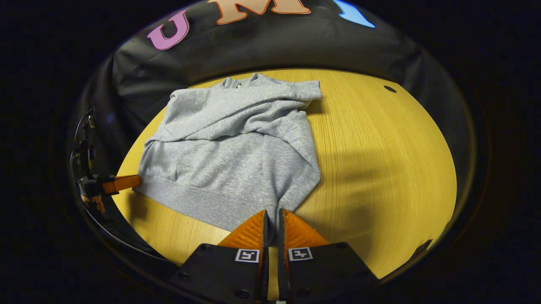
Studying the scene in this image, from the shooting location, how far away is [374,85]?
318mm

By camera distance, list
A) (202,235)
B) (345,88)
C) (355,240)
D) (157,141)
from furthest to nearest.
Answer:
(345,88), (157,141), (202,235), (355,240)

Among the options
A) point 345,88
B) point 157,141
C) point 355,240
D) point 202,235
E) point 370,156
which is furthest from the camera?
point 345,88

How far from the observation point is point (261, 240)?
3.24 inches

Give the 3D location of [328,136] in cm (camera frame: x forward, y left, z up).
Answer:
(21.2, -9.7, 3.7)

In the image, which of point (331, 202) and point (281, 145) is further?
point (281, 145)

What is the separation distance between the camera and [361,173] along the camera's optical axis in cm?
16.3

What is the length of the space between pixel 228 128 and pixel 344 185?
207mm

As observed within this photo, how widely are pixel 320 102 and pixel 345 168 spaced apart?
185 mm

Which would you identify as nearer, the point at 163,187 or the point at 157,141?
the point at 163,187

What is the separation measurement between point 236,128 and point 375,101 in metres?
0.36

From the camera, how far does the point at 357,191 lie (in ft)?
0.49

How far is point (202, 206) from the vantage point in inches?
6.46

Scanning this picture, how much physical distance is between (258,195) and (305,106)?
18.7 centimetres

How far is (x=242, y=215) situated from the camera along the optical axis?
14.9 cm

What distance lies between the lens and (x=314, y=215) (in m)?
0.14

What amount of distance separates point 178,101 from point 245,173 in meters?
0.28

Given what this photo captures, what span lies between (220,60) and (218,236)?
64.8 centimetres

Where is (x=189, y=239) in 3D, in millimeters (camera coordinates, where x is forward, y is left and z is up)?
(140, 124, -145)

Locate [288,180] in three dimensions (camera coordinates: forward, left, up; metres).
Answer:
(0.167, -0.022, -0.036)

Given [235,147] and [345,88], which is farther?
[345,88]

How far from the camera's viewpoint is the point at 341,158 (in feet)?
0.60

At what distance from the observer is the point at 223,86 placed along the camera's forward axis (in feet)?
1.20
